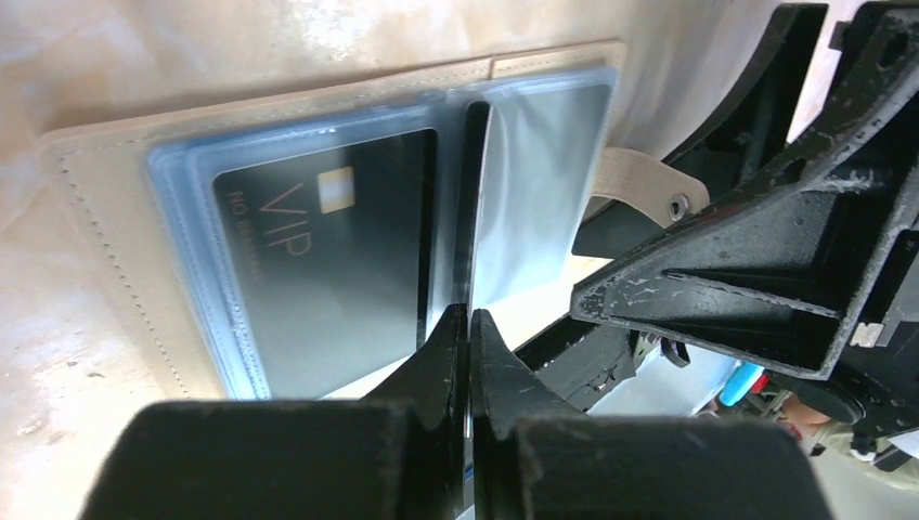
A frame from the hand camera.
Prompt: What is the forward (approach-axis) distance from the jaw tips to the black VIP credit card @ (326, 210)? Reply in plain English.
Response: 0.009 metres along the approach axis.

Prompt: How far to the side of the end effector does the black VIP credit card @ (326, 210) lie? Reply in plain English.
Response: 0.038 metres left, more or less.

